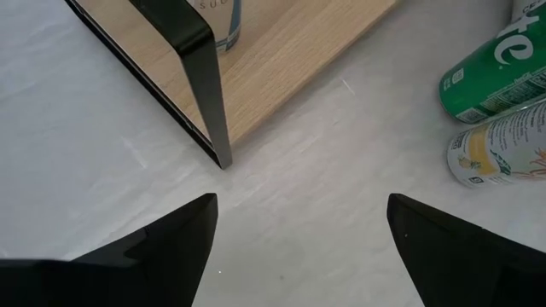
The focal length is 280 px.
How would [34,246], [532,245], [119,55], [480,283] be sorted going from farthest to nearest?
[532,245], [119,55], [34,246], [480,283]

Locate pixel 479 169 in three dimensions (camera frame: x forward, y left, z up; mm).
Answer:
(228, -171, -11)

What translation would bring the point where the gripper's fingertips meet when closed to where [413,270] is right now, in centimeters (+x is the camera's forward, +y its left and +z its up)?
(-2.1, -3.5, -1.8)

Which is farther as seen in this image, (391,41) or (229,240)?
(391,41)

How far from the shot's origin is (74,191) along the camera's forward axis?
0.717ft

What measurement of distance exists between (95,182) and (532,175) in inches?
12.94

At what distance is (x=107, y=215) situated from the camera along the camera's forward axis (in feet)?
0.71

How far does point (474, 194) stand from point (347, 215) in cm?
13.3

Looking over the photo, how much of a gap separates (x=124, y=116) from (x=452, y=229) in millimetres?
247

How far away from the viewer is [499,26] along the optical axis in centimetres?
32.1

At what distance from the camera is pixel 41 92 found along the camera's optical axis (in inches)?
9.15

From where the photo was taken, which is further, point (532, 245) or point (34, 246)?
point (532, 245)

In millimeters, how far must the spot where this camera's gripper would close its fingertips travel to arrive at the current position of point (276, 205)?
129

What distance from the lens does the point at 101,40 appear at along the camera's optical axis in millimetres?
247

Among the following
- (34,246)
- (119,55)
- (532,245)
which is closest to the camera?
(34,246)

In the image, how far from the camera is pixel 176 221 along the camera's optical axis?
0.261 feet

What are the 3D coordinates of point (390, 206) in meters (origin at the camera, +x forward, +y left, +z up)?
(0.104, -0.044, -0.019)

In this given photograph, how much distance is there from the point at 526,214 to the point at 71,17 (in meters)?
0.47

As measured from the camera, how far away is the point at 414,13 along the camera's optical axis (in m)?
0.31

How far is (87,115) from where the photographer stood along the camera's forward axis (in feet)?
0.76

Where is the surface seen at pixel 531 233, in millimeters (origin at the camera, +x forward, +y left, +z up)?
(267, -250, -75)

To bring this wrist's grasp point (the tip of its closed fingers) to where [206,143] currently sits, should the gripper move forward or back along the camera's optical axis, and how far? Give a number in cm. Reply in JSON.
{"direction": "forward", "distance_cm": 10.3}

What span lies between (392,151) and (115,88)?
0.26 m

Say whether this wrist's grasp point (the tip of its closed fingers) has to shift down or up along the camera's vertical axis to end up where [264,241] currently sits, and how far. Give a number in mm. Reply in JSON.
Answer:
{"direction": "down", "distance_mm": 52}

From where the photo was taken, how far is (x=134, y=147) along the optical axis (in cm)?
23.2

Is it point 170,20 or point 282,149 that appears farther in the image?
point 282,149

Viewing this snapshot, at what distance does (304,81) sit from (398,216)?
0.477 ft
